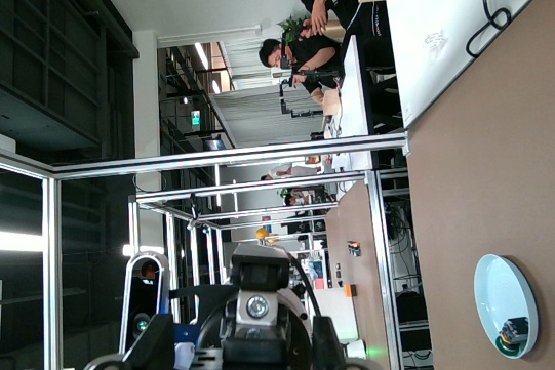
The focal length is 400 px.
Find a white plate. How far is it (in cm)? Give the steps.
Position in the image: (501, 287)
Edges: (488, 254), (522, 355)
Apparent span = √((522 − 488)² + (355 − 254)²) = 107 px
True span ≈ 18.5 cm
Distance from the camera = focal length × true span / apparent span = 400 × 18.5 / 107 = 69.2 cm
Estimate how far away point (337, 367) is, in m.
0.12
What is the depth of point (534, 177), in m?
0.63
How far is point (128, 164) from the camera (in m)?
1.28
